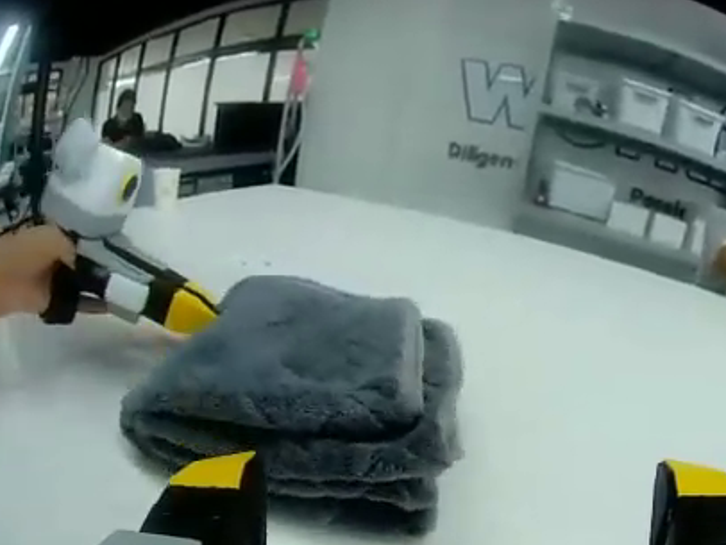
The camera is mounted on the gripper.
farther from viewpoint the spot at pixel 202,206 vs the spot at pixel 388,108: spot at pixel 388,108
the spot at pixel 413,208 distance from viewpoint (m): 2.75
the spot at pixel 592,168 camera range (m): 2.11
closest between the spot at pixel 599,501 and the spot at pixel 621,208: spot at pixel 599,501
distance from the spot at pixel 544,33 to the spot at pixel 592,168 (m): 1.03
